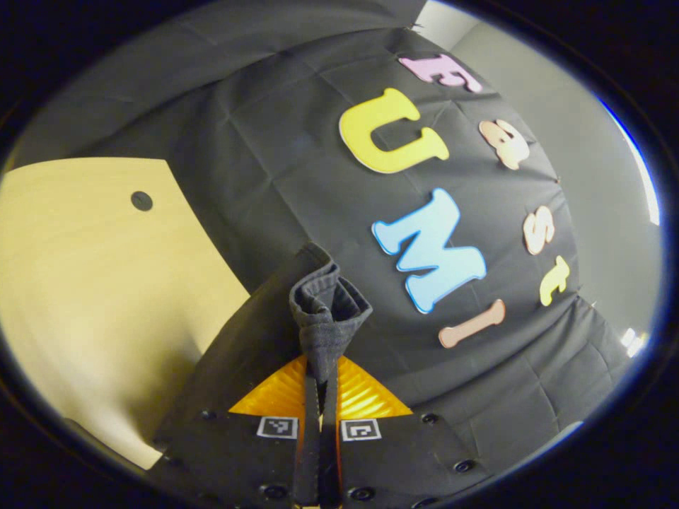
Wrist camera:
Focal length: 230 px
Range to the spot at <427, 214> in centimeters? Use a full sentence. The spot at <427, 214> has a depth from the camera of 62.7 centimeters.
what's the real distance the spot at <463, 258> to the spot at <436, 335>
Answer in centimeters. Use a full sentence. Between the spot at <463, 258> and the spot at <436, 335>, the distance is 30.9 centimeters.
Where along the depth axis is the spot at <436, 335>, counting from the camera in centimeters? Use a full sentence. The camera is separated from the spot at <436, 335> by 68.0 centimeters.
